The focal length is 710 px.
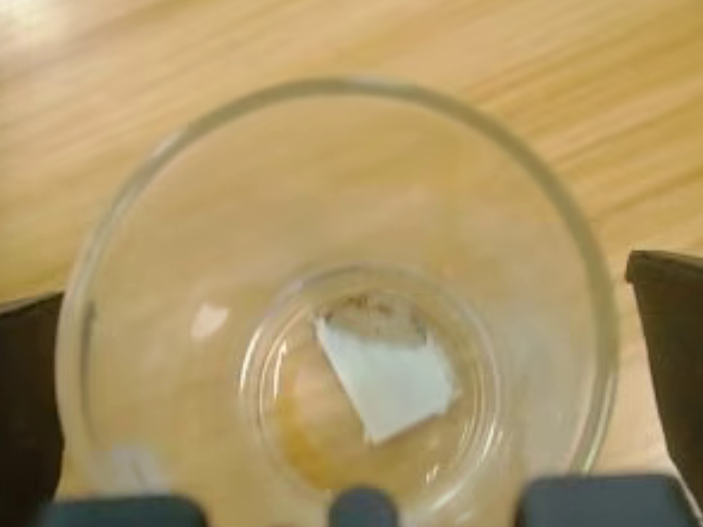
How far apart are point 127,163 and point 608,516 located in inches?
6.49

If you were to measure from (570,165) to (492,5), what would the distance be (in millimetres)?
48

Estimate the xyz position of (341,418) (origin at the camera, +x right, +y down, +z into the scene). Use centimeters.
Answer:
(-0.2, 3.7, 16.8)

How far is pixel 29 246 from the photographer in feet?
0.616

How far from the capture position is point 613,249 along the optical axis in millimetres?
173

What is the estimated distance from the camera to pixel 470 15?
192 millimetres

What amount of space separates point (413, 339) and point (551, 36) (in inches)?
3.40

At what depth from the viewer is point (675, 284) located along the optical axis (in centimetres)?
10.7

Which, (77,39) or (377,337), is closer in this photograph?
(377,337)

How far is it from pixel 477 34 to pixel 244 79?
0.204 ft

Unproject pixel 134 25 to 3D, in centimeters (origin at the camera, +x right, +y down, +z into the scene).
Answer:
(-5.9, -6.4, 20.1)

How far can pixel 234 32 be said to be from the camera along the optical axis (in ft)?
0.648

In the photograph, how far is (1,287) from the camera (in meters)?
0.186

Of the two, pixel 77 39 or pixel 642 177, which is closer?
pixel 642 177

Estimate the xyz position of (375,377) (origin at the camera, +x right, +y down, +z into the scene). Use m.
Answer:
(0.006, 0.027, 0.168)

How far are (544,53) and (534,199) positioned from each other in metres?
0.101

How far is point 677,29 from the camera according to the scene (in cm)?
18.6

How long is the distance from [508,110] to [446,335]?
0.060 m

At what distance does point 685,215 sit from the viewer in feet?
0.570

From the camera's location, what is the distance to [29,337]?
0.102 meters
